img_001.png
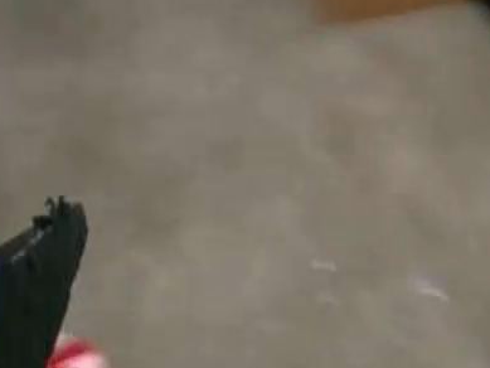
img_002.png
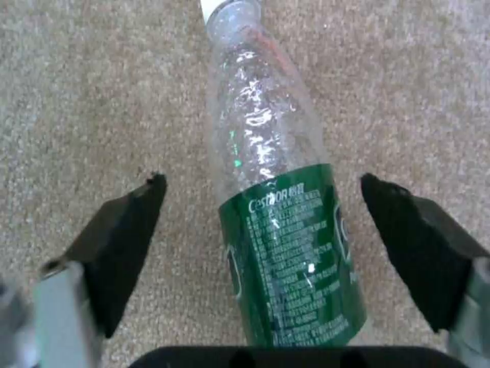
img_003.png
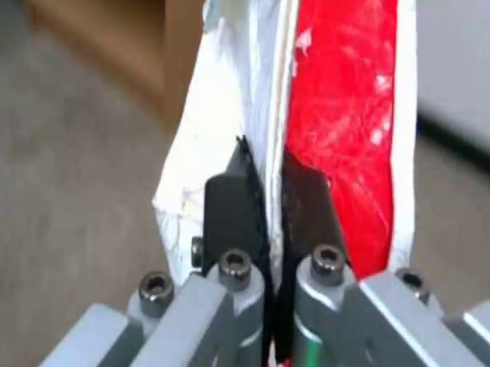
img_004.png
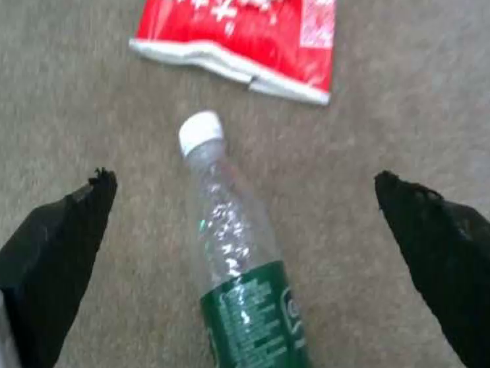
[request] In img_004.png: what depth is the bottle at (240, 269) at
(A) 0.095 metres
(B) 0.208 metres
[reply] (B)
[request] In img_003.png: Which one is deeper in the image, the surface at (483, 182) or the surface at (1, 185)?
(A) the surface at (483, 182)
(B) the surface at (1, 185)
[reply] (A)
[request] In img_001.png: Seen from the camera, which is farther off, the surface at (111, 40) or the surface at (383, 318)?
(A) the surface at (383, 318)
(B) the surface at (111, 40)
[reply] (B)
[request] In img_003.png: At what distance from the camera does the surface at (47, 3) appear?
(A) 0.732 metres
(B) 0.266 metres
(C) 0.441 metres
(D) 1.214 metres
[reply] (A)
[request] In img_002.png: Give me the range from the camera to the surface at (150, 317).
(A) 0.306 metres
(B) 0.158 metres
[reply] (B)
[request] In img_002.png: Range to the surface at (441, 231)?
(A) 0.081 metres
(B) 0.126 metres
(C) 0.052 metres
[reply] (A)
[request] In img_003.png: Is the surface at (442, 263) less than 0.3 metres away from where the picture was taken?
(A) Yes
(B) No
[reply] (B)
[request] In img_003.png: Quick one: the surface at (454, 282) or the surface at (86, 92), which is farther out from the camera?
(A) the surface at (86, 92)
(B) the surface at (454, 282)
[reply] (A)
